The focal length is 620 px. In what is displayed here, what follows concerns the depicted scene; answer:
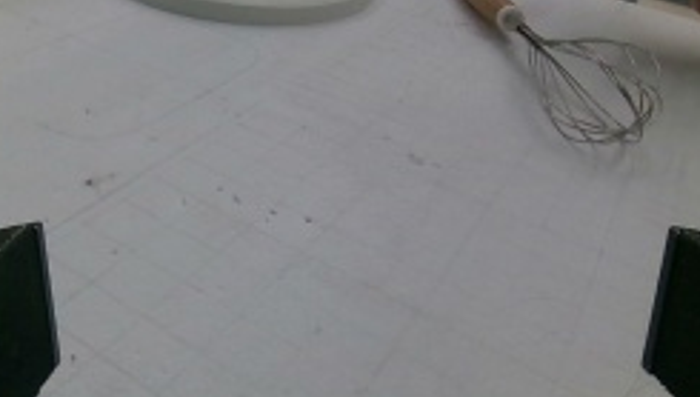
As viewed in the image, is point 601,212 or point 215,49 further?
point 215,49

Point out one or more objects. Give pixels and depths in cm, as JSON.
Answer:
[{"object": "whisk", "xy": [570, 69], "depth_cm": 42.6}]

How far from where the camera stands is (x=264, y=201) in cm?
25.2

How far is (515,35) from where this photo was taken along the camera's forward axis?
0.460 meters

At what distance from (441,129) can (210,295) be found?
6.65 inches

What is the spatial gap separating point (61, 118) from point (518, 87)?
0.262m

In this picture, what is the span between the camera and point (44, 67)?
312 mm

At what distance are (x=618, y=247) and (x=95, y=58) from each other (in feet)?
0.903

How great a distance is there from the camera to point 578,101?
385mm

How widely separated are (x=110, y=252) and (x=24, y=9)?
233 mm

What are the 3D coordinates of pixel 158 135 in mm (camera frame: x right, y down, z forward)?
(-88, -29, 278)

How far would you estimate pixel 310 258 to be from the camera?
0.752 feet

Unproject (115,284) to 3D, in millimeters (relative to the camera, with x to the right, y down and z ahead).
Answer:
(-79, 29, 201)

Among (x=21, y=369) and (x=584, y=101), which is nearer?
(x=21, y=369)

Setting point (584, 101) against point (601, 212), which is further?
point (584, 101)

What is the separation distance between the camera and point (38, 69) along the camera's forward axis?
12.17 inches

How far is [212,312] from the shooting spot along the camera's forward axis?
199mm

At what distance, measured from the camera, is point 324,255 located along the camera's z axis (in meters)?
0.232
